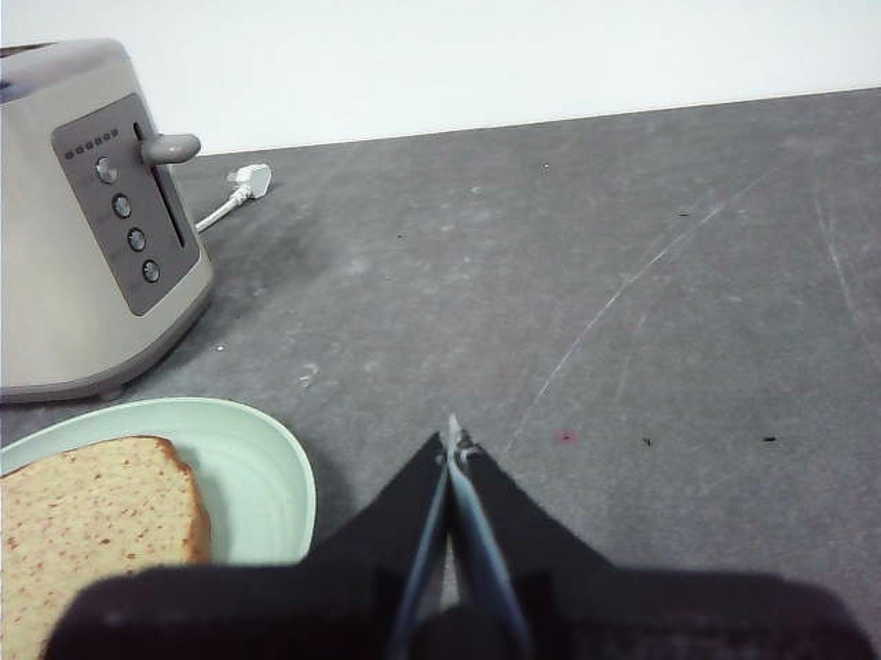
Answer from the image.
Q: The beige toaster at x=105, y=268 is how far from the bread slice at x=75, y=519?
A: 14.0 cm
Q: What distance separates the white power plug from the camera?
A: 64.5 cm
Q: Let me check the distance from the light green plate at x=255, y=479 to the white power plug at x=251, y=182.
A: 43.1 cm
